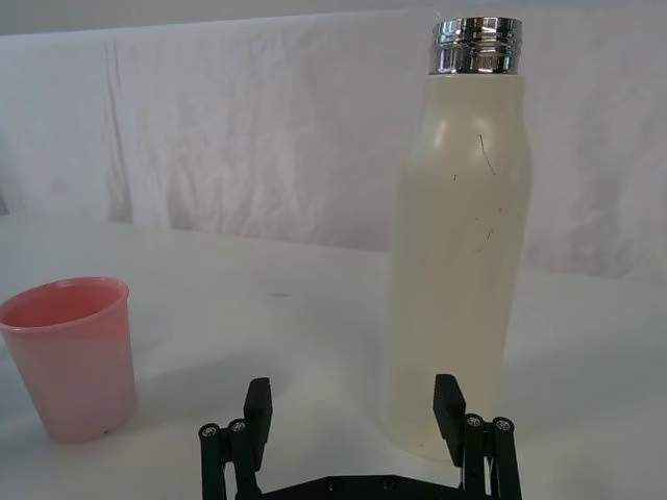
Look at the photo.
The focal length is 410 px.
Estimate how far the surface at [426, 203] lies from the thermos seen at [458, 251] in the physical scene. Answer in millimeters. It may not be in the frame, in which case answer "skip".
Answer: Approx. 25 mm.
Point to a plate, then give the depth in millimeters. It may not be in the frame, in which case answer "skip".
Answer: skip
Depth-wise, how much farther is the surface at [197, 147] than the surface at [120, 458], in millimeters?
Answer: Approx. 434 mm.
